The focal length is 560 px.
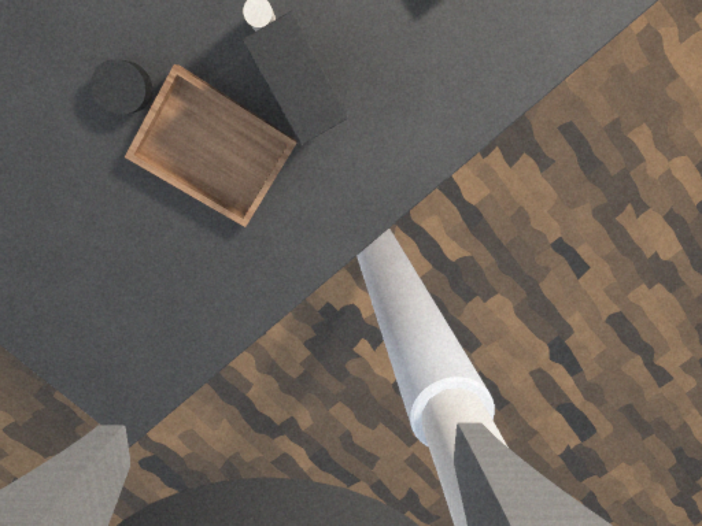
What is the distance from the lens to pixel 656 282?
58.21 inches

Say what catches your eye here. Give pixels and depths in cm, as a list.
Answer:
- cylinder (258, 13): 40.5 cm
- box (295, 77): 39.0 cm
- tray (210, 145): 49.2 cm

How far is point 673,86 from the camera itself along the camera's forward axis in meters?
1.321

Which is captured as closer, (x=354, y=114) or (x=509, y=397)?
(x=354, y=114)

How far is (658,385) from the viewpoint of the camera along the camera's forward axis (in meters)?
1.581

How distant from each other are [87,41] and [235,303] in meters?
0.260

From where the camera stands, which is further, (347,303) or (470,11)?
(347,303)

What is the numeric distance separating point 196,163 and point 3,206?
0.177 metres

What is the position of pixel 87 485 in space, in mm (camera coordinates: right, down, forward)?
(-57, 48, 119)

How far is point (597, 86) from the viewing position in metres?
1.306

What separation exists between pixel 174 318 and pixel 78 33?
26.3cm

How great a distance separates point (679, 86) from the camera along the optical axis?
1.322m

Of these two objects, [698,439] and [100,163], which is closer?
[100,163]

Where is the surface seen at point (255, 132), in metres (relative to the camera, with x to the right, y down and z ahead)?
(-0.084, -0.116, 0.492)

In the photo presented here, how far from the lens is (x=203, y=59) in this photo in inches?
18.61

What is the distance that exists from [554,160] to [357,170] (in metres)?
0.985

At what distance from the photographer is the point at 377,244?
1.045 metres

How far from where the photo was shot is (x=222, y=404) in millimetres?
1481
